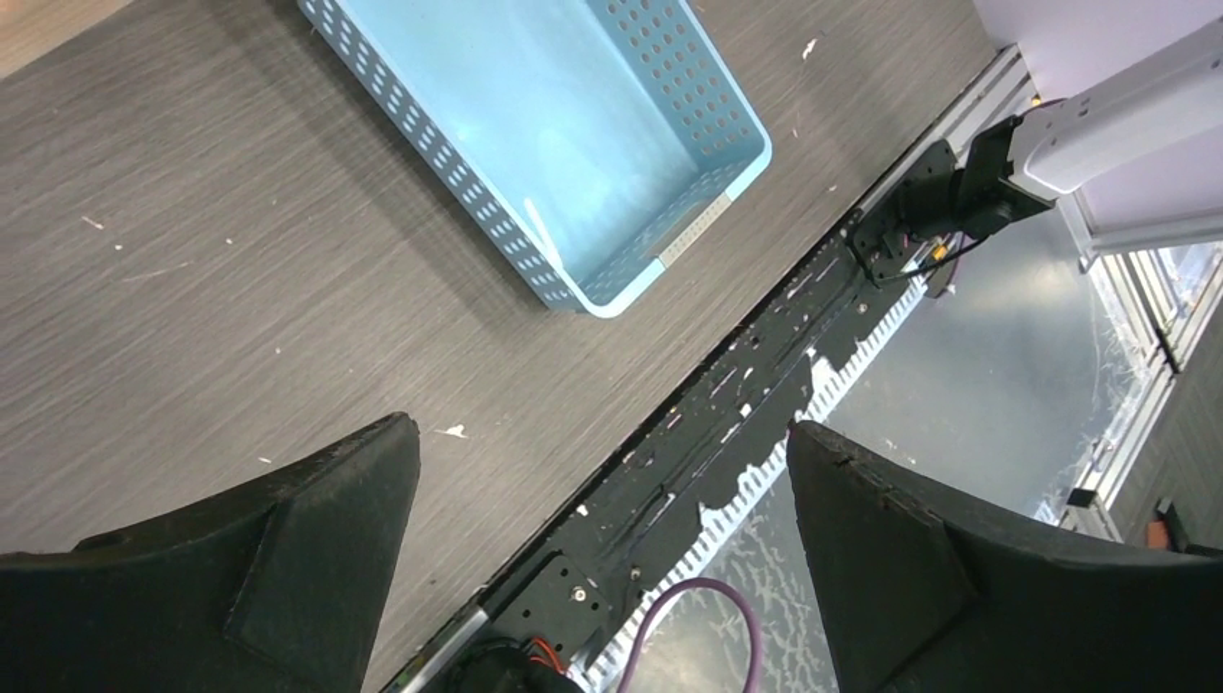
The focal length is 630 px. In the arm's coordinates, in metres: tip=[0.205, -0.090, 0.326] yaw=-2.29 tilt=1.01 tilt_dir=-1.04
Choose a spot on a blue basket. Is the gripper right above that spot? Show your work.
Blue basket: at (567, 104)
Where the gripper would land: (406, 400)
Offset right in the picture ≈ 0.117 m
Offset up in the picture ≈ 0.230 m
Picture right, in the arm's axes = (cos(yaw), sin(yaw)) = (cos(-2.29), sin(-2.29)) = (-0.659, -0.752)
Picture up, in the arm's axes = (-sin(yaw), cos(yaw)) = (0.752, -0.659)
Move = offset right * picture right + offset up * picture up = 0.117 * (-0.659, -0.752) + 0.230 * (0.752, -0.659) = (0.096, -0.240) m
New position = tip + move = (0.205, -0.090) + (0.096, -0.240) = (0.301, -0.330) m
Distance to move = sqrt(0.096^2 + (-0.240)^2) = 0.258 m
Lined up (within 0.02 m)? 0.258 >= 0.02, so no
